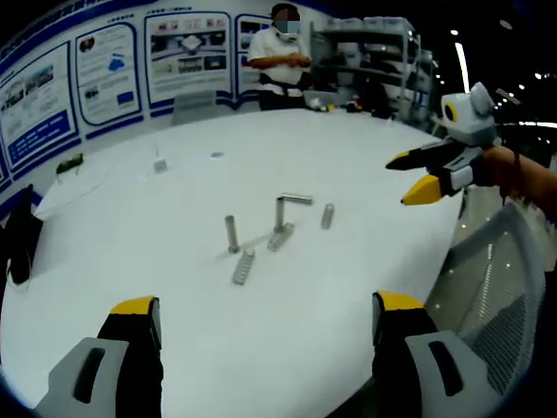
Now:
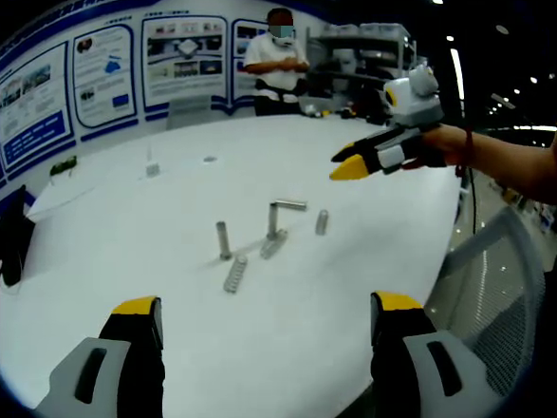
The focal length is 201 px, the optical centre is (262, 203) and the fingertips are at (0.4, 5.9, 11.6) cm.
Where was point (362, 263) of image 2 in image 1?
[366, 256]
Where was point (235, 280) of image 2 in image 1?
[243, 272]
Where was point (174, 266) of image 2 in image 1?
[182, 260]
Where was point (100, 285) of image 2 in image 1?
[106, 282]
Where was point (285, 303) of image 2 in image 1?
[291, 295]
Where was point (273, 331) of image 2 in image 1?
[277, 325]
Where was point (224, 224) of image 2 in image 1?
[232, 218]
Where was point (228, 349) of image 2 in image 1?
[235, 340]
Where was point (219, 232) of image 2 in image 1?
[228, 226]
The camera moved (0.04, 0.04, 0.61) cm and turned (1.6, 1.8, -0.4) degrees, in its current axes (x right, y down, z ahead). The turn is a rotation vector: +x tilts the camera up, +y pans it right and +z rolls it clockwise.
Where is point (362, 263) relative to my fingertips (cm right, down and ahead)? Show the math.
Match in image 1: (366, 256)
Lens distortion: too large to triangulate
Depth ≈ 25.6 cm
Right of the camera ≈ 14.4 cm
Down from the camera ≈ 8.7 cm
Offset = (right, down, depth) − fingertips = (14.4, 8.7, 25.6) − (0.4, 5.9, 11.6) = (14.0, 2.8, 14.0) cm
If I closed now, would that point be between the fingertips? no
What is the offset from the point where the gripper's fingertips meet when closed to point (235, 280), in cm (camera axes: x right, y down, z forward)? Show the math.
Match in image 1: (243, 272)
Lens distortion: small
Without the rotation = (243, 272) rotated by (-1.6, -1.8, 0.4) degrees = (236, 278)
Shift in y = 278 − 280 = -2 px, too small to triangulate
Depth ≈ 23.2 cm
Right of the camera ≈ -3.3 cm
Down from the camera ≈ 9.4 cm
Offset = (right, down, depth) − fingertips = (-3.3, 9.4, 23.2) − (0.4, 5.9, 11.6) = (-3.7, 3.5, 11.6) cm
If I closed now, would that point be between the fingertips? no
